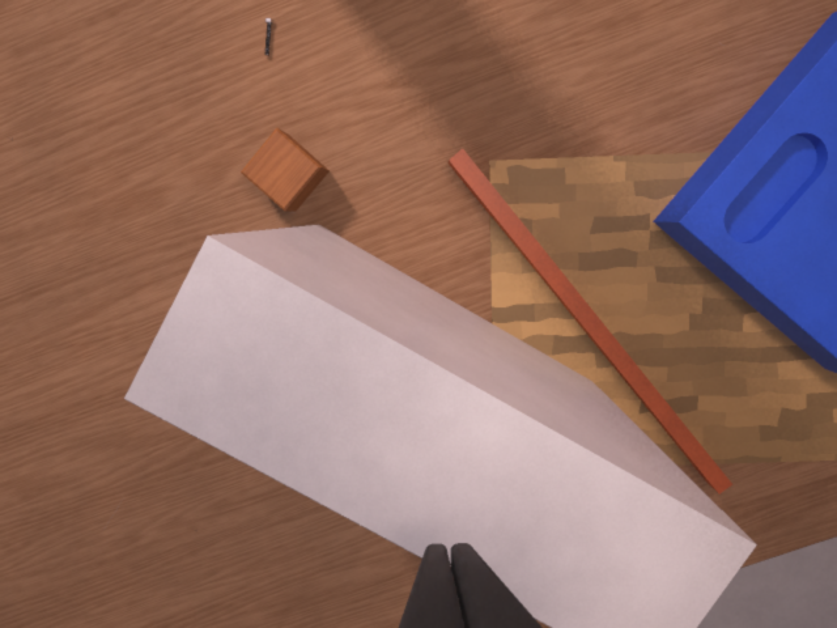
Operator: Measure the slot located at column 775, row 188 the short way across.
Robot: 28 mm
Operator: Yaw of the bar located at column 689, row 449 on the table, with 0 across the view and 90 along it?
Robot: 50°
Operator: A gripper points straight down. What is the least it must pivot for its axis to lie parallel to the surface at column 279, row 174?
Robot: 90°
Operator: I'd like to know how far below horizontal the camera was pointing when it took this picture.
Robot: 81°
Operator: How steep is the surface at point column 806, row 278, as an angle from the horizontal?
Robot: 0°
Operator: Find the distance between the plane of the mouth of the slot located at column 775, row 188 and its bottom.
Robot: 9 mm
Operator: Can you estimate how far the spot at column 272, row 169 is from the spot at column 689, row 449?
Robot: 312 mm
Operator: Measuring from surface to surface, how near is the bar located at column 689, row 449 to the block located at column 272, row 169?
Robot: 74 mm
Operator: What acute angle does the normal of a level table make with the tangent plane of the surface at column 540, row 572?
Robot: 90°
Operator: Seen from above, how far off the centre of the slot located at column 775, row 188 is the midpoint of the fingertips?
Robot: 216 mm
